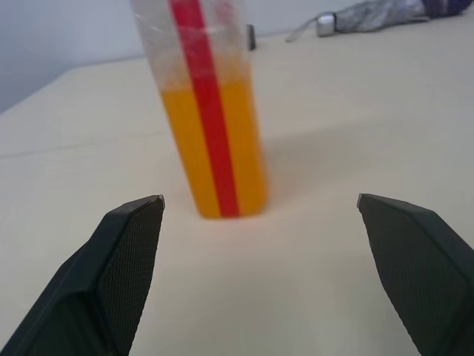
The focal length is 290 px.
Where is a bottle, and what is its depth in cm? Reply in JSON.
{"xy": [193, 38], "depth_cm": 12.8}
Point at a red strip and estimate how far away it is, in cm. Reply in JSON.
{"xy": [187, 10], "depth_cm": 12.3}
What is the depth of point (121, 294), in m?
0.065
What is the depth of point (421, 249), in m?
0.069
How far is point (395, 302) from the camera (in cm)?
7.9
